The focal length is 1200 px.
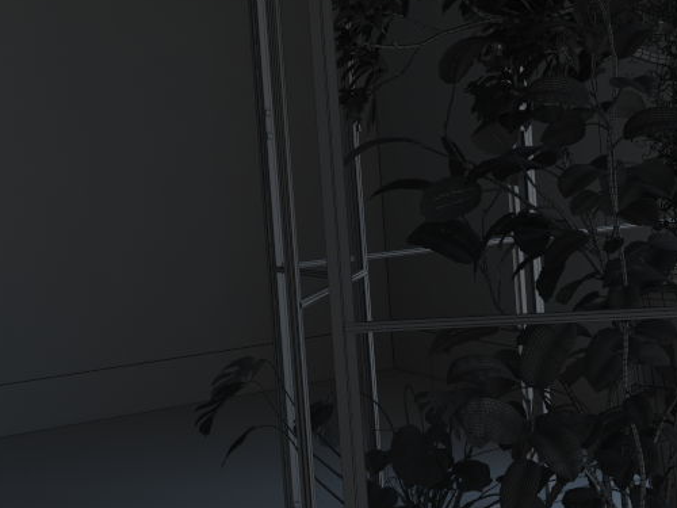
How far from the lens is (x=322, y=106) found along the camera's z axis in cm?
253

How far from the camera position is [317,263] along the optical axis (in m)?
4.62

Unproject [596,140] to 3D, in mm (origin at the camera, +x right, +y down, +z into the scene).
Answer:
(1391, -612, 6368)

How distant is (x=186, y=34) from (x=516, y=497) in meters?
5.81

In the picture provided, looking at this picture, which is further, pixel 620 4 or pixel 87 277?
pixel 87 277

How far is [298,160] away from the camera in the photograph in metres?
8.33

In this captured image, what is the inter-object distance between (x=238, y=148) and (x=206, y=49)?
2.26 ft

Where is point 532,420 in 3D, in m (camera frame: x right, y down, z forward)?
(0.41, 0.35, 2.53)

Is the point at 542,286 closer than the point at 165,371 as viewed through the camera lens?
Yes

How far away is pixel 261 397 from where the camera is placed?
806 centimetres

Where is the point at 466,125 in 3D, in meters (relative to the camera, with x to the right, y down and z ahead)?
(0.81, -0.81, 7.52)

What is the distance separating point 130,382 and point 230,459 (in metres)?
1.65

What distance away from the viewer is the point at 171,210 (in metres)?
7.94

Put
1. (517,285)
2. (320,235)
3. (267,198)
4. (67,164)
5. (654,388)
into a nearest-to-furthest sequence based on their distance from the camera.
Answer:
(654,388), (267,198), (517,285), (67,164), (320,235)

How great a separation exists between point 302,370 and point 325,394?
195 inches

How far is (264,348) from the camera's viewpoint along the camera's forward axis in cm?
827

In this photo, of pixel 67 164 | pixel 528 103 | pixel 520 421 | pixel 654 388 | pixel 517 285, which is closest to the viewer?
pixel 520 421

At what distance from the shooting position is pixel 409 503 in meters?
3.52

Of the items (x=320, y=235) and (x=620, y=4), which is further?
(x=320, y=235)

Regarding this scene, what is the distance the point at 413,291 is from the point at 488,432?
5807mm

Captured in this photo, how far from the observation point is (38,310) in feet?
24.9

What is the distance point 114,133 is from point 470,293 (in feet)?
8.16

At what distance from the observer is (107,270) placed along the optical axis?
7779 millimetres
